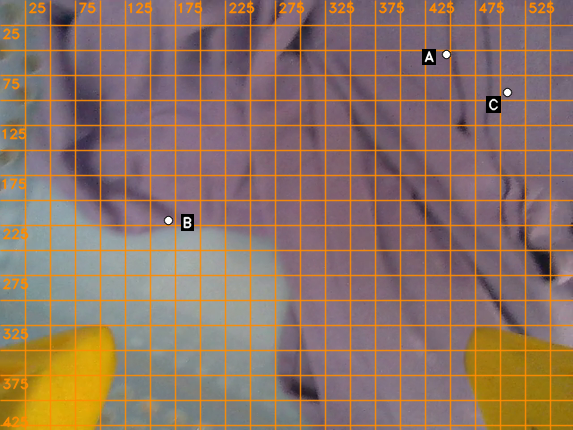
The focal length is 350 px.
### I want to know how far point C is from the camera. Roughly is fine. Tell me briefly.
Around 118 millimetres.

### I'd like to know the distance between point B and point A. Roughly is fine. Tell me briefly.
Somewhere around 135 millimetres.

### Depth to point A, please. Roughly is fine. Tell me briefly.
Approximately 116 millimetres.

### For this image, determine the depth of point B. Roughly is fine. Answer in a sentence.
That's 168 millimetres.

